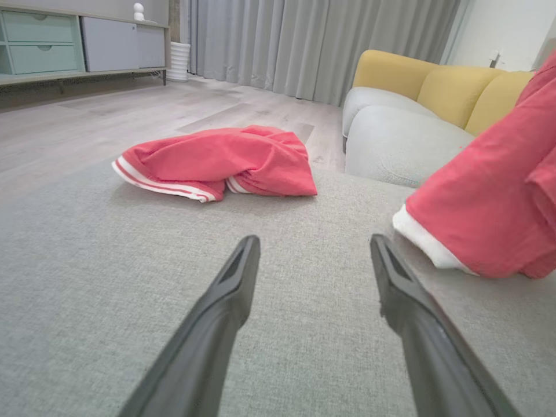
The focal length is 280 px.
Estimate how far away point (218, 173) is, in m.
0.287
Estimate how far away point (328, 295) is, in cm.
21.8
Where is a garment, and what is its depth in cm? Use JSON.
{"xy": [250, 158], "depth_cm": 29.4}
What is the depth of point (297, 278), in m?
0.225
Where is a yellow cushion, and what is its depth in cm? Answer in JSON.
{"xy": [502, 91], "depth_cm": 129.3}
